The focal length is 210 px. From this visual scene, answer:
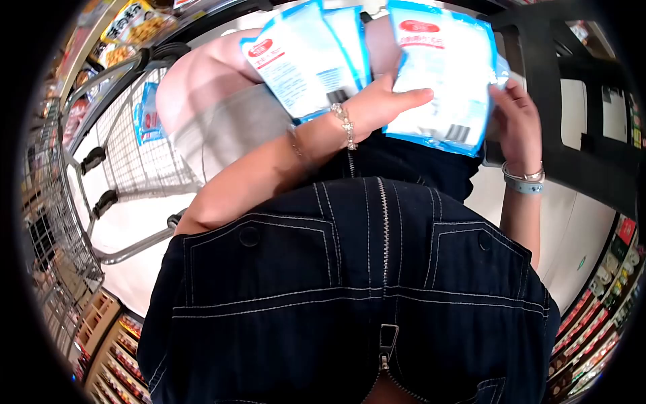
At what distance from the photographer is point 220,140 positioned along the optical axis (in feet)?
0.821

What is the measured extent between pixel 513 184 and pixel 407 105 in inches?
6.37

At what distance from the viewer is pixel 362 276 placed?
0.410ft

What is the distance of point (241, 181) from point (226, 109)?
12.4 cm

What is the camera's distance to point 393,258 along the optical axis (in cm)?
12.3

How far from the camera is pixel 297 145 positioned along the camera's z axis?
0.197 metres

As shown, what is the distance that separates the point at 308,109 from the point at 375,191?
0.228 m

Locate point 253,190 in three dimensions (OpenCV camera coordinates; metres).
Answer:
(-0.085, -0.010, 0.200)

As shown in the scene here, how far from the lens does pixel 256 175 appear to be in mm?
196

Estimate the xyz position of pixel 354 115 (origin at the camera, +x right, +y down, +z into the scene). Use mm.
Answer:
(18, -84, 192)

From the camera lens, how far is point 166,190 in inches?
20.96

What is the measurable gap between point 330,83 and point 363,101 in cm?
10.3

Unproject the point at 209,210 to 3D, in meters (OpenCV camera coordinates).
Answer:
(-0.137, 0.011, 0.194)

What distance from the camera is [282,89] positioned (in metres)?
0.269

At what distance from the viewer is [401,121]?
22.5 centimetres

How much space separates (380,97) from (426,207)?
0.405ft

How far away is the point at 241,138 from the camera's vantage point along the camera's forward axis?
265 millimetres
